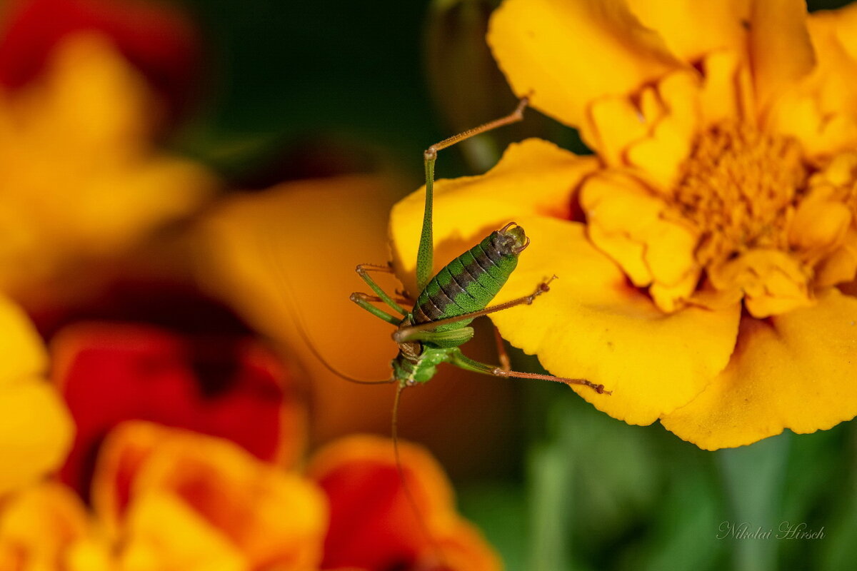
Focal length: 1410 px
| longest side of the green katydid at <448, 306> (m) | 0.037 |
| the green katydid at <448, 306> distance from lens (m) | 0.117 |
